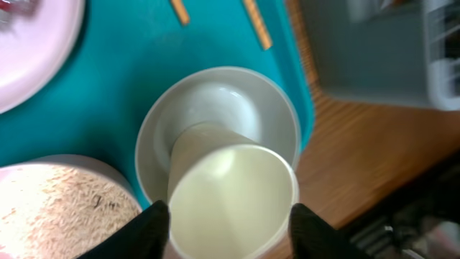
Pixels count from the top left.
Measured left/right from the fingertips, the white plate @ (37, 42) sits 0.12m to the left.
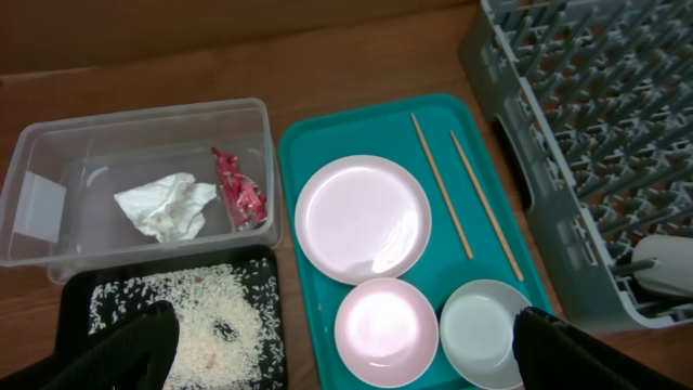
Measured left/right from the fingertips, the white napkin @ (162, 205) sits 0.24m to the left.
